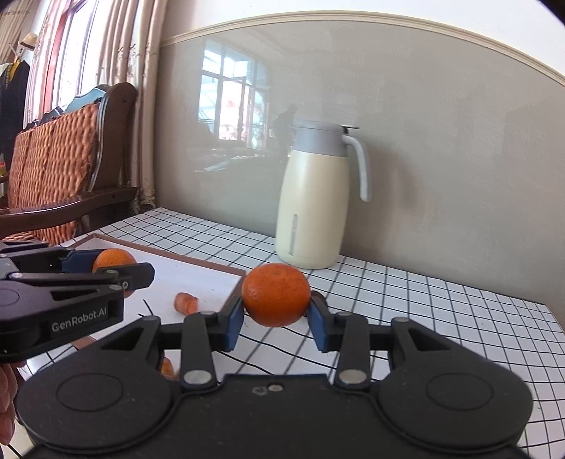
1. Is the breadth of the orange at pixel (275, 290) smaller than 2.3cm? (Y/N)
N.
